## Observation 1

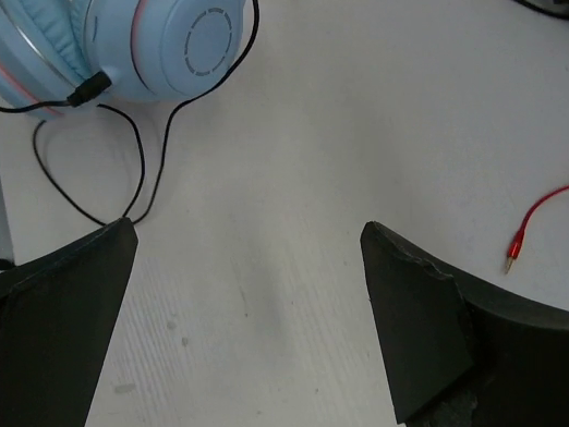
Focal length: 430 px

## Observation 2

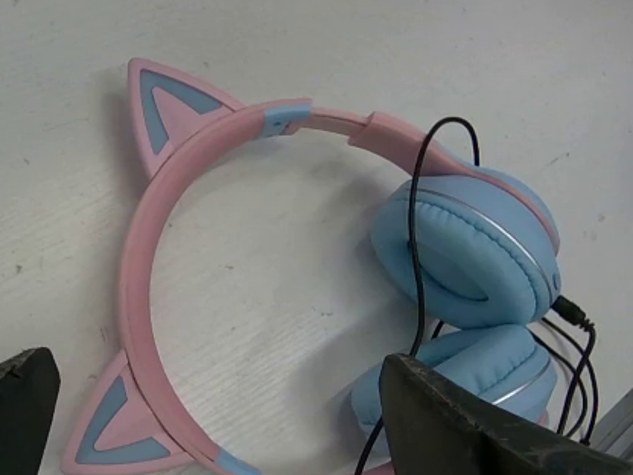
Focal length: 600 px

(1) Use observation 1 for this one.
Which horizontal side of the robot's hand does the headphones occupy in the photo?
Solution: left
